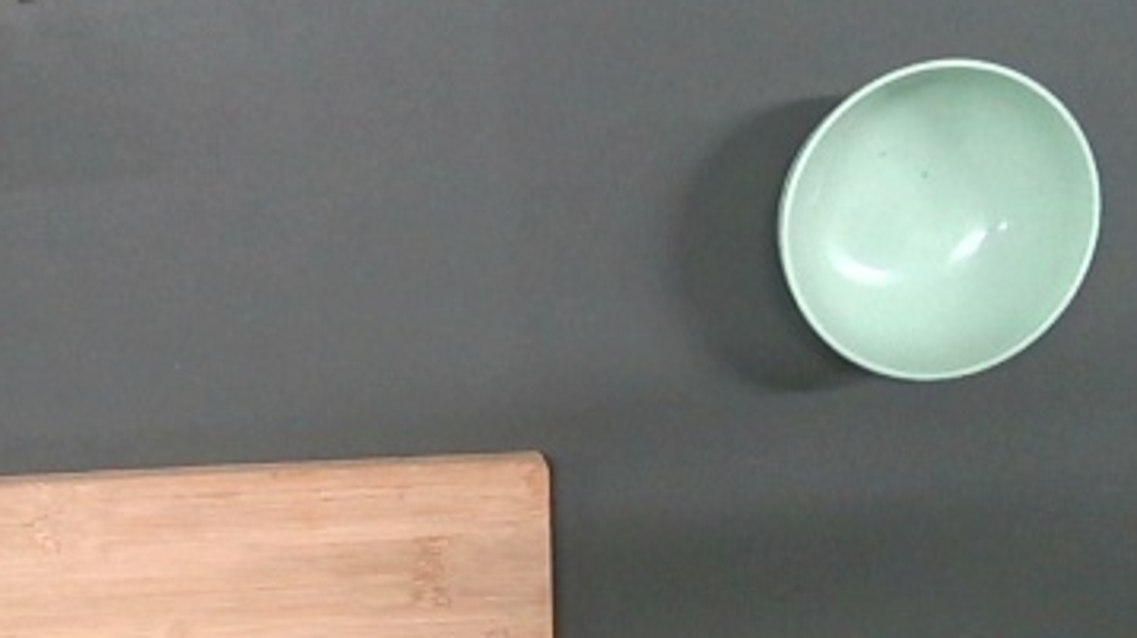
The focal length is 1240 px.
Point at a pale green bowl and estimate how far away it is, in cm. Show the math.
Location: (938, 204)
Endpoints: (823, 337), (1059, 101)
Apparent span = √((1059 − 823)² + (337 − 101)²) = 334 px
Actual span ≈ 13.4 cm
Depth = focal length × actual span / apparent span = 1240 × 13.4 / 334 = 49.7 cm
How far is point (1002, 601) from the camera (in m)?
0.606
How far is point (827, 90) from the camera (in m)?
0.553
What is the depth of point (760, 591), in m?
0.604
